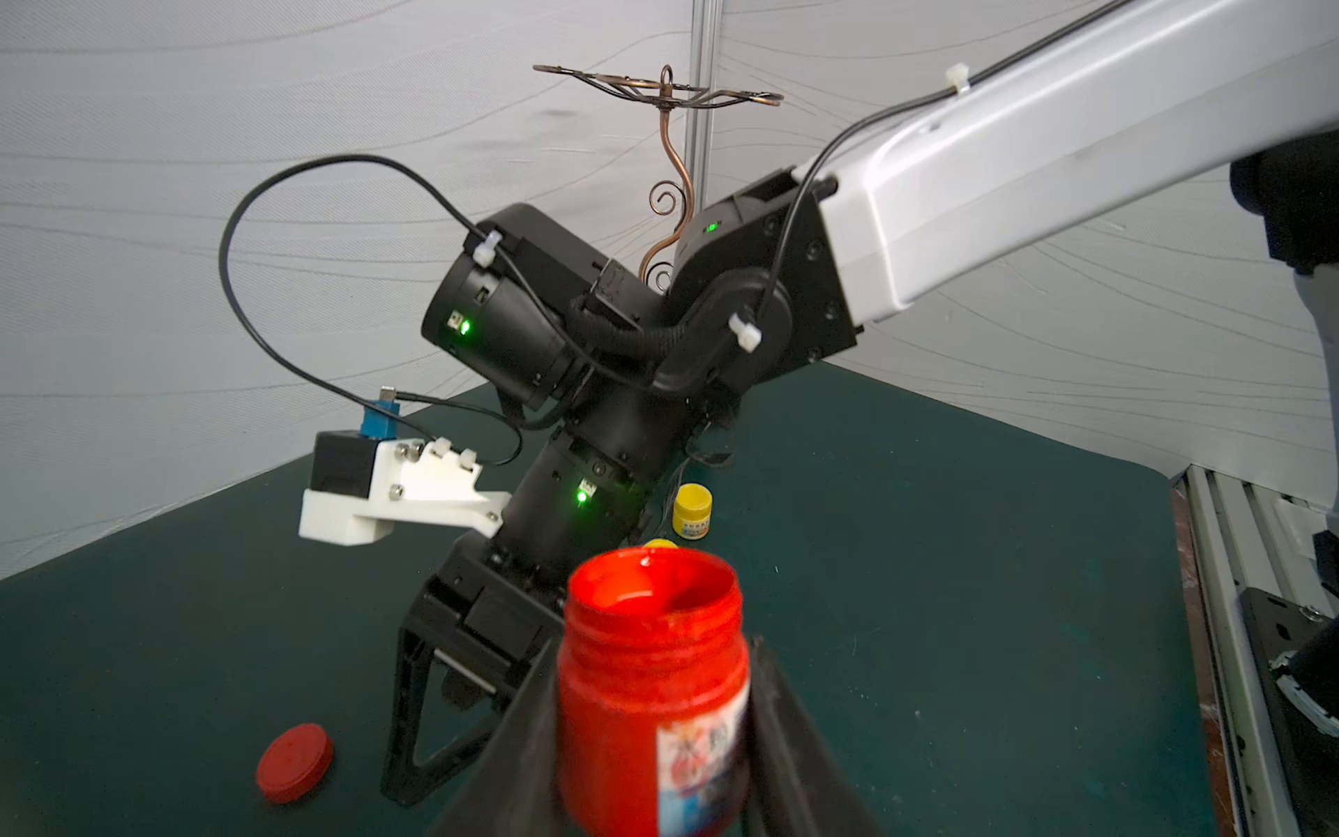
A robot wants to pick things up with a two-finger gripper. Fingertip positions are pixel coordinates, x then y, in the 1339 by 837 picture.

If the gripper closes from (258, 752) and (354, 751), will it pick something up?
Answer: Yes

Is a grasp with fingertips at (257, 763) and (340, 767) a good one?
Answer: Yes

